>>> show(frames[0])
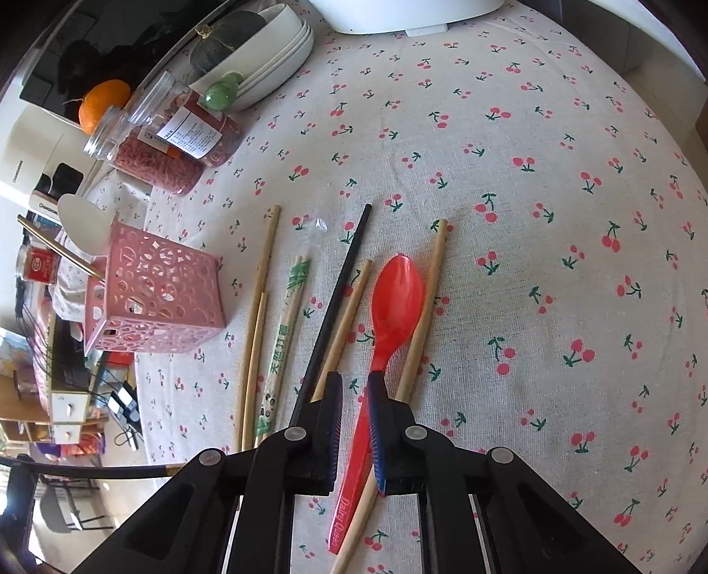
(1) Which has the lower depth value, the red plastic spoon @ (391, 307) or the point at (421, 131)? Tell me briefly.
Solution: The red plastic spoon @ (391, 307) is in front.
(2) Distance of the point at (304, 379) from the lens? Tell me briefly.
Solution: I'd say 153mm.
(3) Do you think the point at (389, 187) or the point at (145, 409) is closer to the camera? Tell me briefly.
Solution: Closer: the point at (389, 187)
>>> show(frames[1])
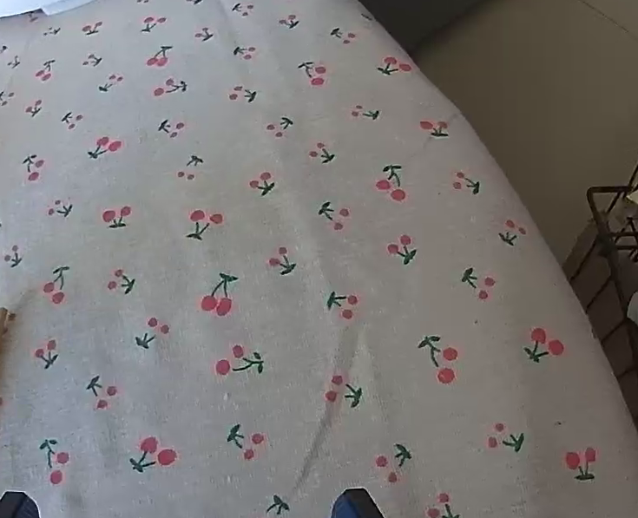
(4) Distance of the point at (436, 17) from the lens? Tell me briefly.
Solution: Somewhere near 656mm.
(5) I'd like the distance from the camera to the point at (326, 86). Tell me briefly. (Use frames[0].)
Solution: The camera is 213mm from the point at (326, 86).
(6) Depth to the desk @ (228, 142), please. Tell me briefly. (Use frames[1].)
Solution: The desk @ (228, 142) sits about 240mm away.
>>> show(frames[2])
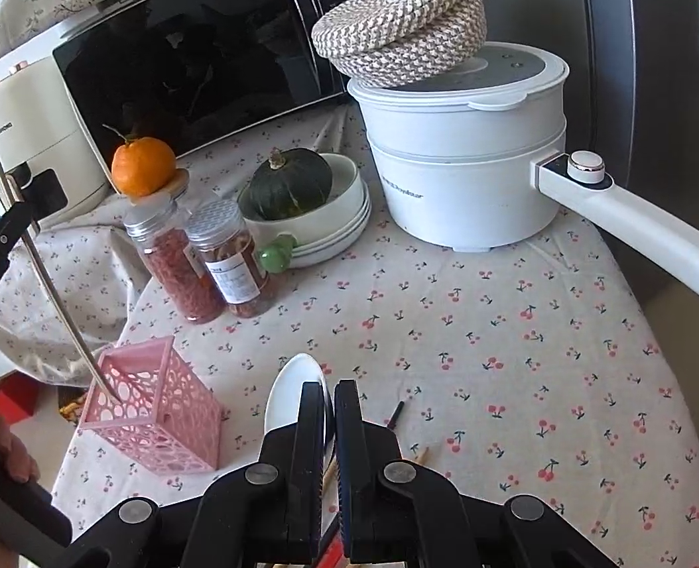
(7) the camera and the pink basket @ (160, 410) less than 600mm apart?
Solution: yes
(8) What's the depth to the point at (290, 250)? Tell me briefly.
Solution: 407mm, roughly.
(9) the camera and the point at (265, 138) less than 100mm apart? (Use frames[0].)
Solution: no
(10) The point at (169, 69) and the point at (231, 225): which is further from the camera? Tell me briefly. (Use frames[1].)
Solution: The more distant is the point at (169, 69).
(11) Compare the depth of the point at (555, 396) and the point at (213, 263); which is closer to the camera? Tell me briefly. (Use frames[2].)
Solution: The point at (555, 396), by the look of it.
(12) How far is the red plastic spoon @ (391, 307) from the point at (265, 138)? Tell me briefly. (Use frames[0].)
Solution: Straight line: 205mm.
